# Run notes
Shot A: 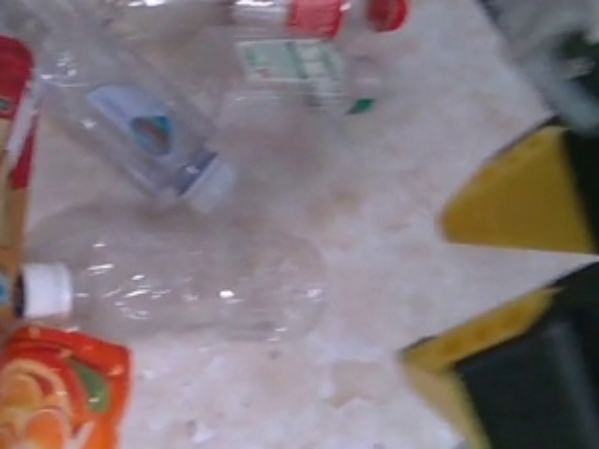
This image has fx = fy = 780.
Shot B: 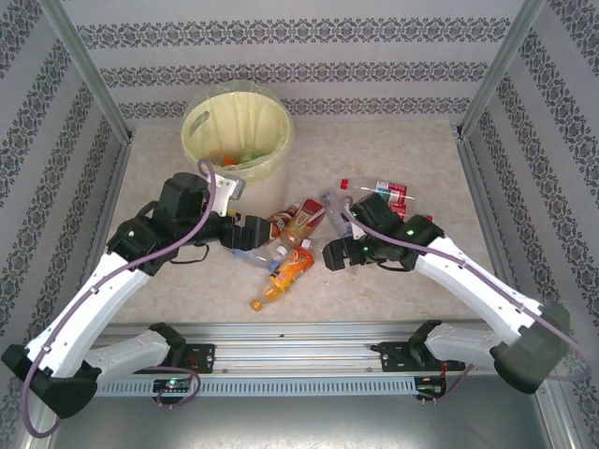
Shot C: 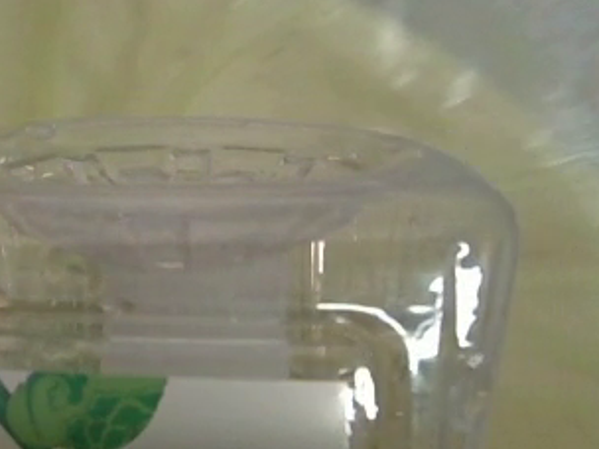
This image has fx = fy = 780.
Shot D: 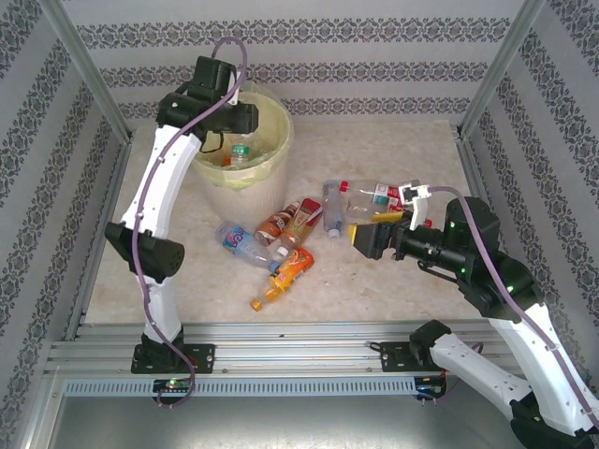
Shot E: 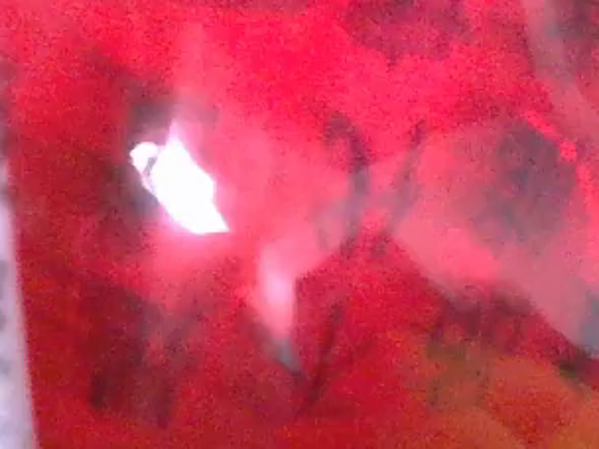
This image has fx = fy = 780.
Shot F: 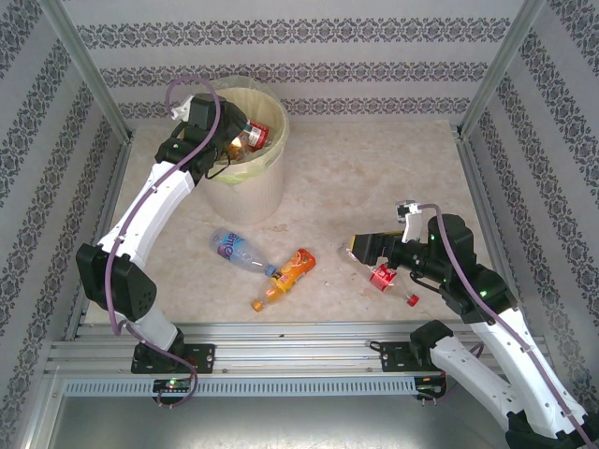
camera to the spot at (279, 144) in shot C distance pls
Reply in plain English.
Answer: I'd say 0.201 m.
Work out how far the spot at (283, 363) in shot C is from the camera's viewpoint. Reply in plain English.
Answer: It's about 0.067 m away.
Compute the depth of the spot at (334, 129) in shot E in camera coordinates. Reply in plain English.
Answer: It's roughly 0.057 m from the lens.
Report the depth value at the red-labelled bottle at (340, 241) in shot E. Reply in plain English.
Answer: 0.057 m.
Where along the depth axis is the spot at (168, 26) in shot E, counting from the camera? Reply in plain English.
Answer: 0.052 m, roughly.
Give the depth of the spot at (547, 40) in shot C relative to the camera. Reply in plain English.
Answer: Roughly 0.587 m from the viewpoint.
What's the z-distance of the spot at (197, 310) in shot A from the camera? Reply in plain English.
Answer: That's 0.439 m.
